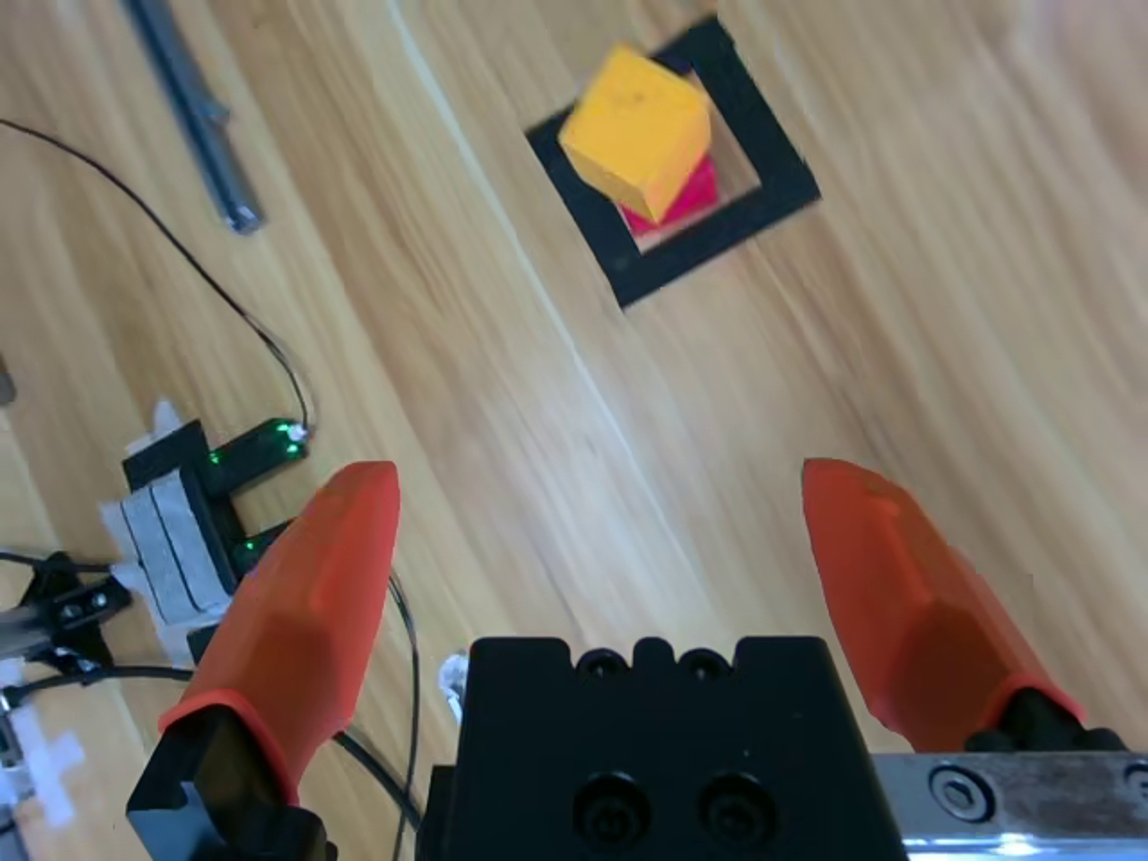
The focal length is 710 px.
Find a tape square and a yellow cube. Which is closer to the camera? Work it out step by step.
Tape square: at (754, 135), depth ≈ 31.9 cm
Yellow cube: at (637, 126), depth ≈ 25.0 cm
Compare the depths: 25.0 < 31.9
Closer: yellow cube
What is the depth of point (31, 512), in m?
0.403
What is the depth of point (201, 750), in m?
0.076
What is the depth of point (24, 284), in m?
0.406
